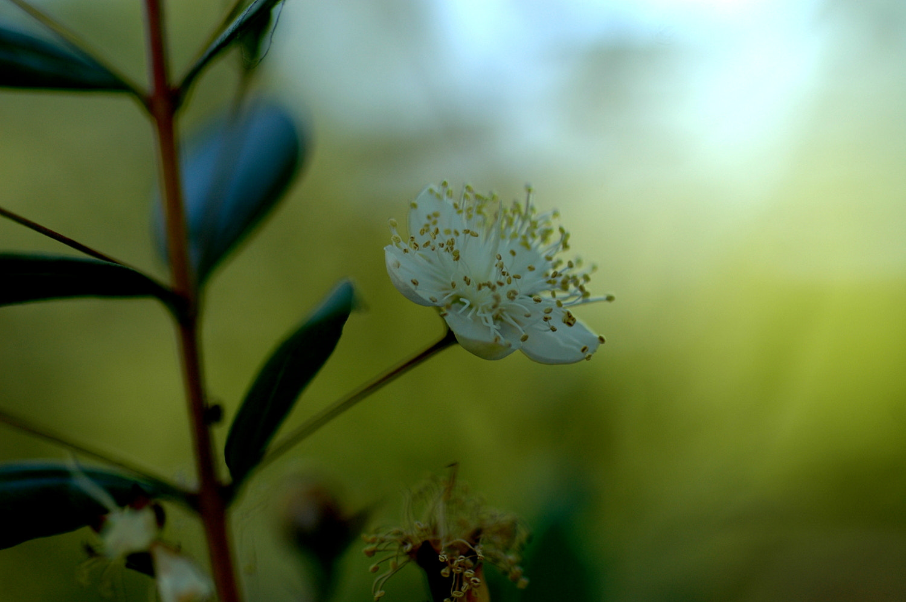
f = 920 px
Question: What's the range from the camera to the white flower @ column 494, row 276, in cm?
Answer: 9.5 cm

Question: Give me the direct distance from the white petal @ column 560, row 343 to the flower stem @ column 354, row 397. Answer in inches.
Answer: 0.8 in

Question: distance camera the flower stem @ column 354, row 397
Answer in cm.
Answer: 8.2 cm

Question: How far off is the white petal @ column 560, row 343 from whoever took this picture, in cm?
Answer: 8.9 cm

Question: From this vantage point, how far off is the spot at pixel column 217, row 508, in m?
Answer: 0.077 m

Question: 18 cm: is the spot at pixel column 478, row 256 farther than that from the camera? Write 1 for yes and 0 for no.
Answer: 0

